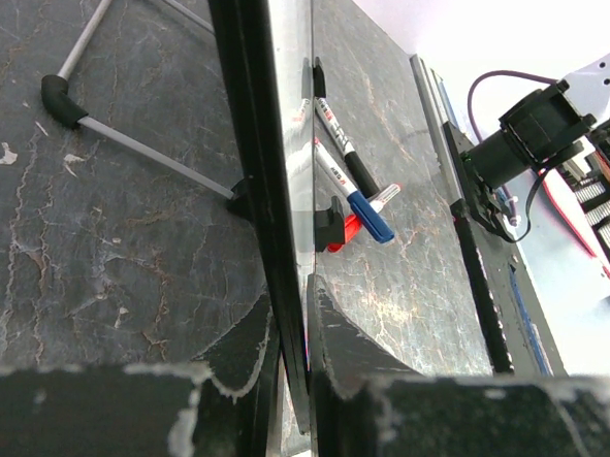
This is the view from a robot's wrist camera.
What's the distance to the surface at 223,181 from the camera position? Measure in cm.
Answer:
25.4 centimetres
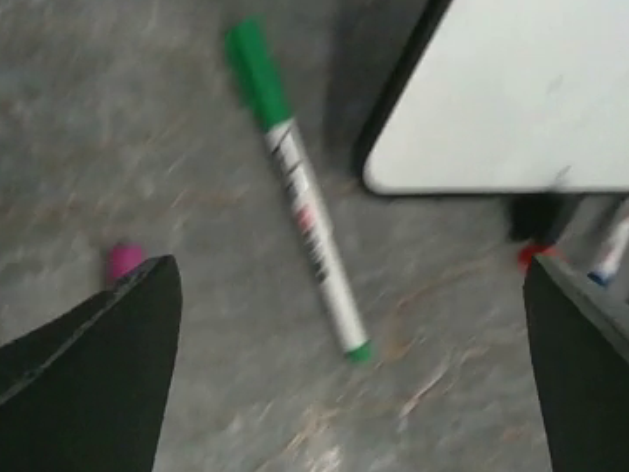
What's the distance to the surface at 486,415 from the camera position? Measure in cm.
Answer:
35.6 centimetres
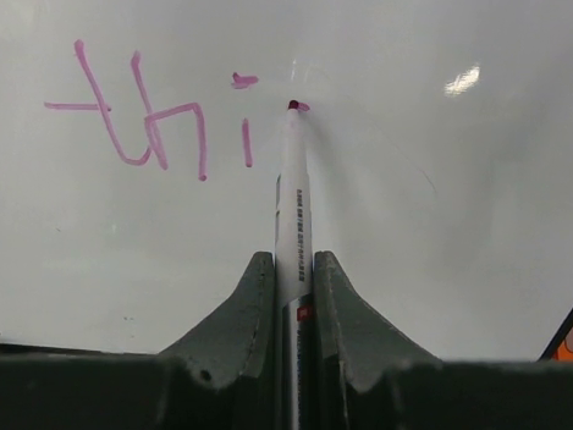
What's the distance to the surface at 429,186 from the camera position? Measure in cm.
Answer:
20.6 centimetres
